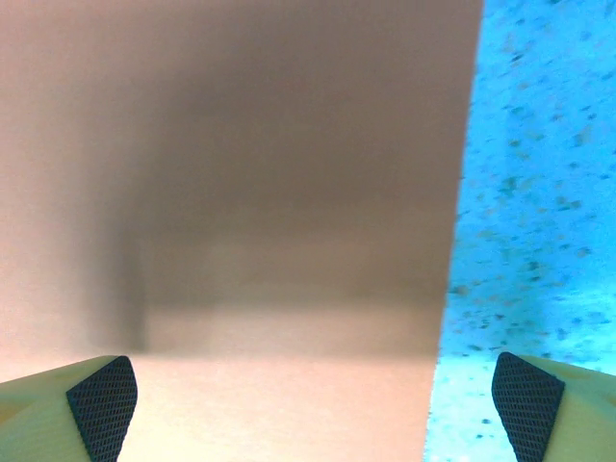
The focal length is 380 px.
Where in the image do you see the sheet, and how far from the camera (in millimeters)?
[241, 192], 92 millimeters

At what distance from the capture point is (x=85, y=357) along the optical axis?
106mm

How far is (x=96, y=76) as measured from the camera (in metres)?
0.086

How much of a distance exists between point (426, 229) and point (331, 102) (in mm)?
38

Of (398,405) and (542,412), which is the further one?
(398,405)

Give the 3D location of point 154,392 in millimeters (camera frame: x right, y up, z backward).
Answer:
(-45, -46, -109)

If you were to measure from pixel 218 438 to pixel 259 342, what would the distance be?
0.036 m

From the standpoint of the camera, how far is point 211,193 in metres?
0.092

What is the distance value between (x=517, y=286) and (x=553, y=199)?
0.076ft

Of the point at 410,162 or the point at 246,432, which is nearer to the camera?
the point at 410,162

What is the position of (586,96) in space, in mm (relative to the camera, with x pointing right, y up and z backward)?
(62, 31, -83)

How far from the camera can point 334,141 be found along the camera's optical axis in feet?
0.287

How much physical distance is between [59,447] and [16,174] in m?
0.065

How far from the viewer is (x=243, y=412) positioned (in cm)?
10.9

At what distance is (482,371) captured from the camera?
10.3 centimetres

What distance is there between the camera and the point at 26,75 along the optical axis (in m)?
0.086

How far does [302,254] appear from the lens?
95 millimetres

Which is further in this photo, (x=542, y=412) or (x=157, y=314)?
(x=157, y=314)
